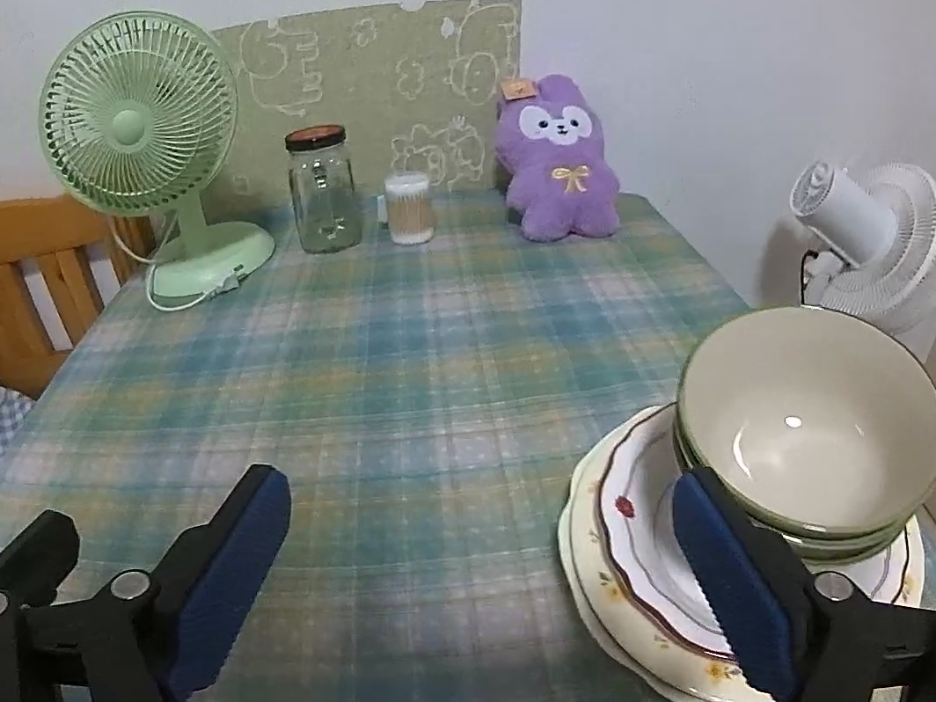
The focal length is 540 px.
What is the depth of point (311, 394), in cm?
41.0
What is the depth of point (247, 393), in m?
0.411
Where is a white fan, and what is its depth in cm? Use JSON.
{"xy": [891, 229], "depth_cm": 60.7}
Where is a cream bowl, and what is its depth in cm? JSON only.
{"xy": [814, 415], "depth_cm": 22.6}
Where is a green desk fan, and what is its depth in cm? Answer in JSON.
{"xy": [139, 106], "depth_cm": 40.0}
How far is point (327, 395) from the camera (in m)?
0.407
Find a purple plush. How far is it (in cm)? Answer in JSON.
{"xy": [550, 142], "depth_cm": 60.4}
